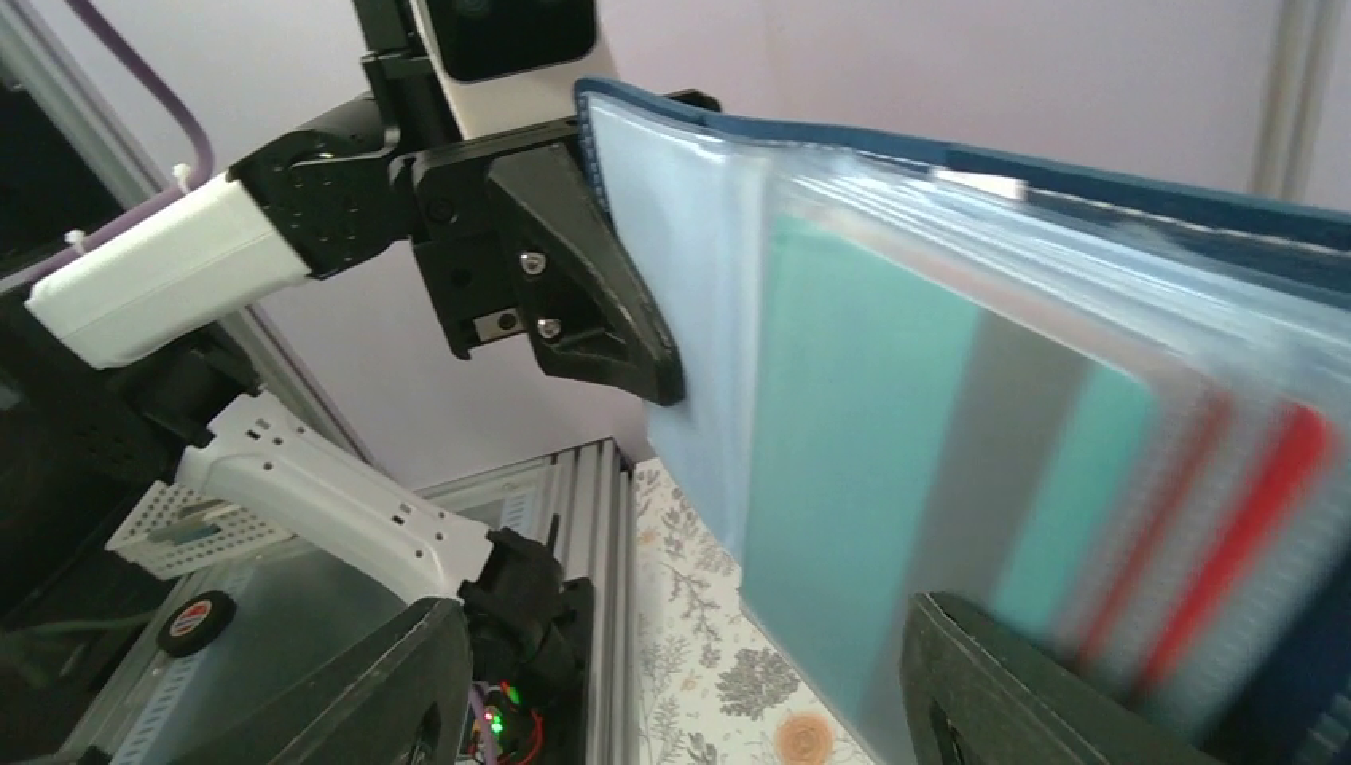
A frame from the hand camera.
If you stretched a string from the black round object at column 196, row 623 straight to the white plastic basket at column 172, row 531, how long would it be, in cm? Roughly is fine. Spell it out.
fifteen centimetres

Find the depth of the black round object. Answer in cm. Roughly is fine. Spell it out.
seventy-five centimetres

